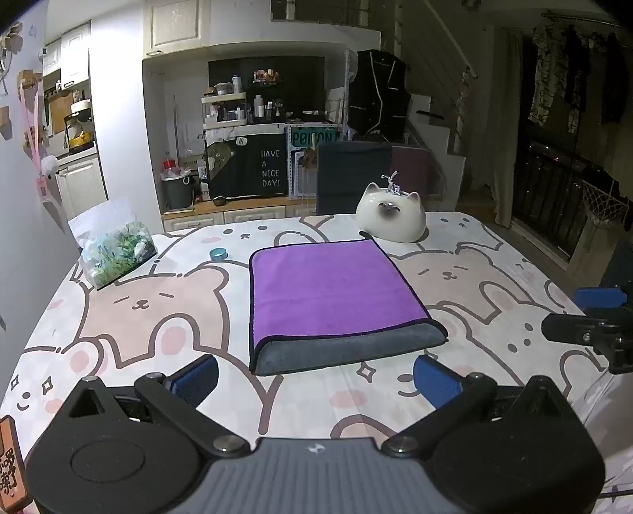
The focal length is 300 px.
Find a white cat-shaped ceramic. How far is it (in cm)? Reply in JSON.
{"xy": [392, 216], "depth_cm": 66.5}
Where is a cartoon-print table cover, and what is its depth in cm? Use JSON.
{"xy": [181, 307], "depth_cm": 48.9}
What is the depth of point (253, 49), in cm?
165.8
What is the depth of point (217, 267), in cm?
59.3
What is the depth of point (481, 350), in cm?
42.3
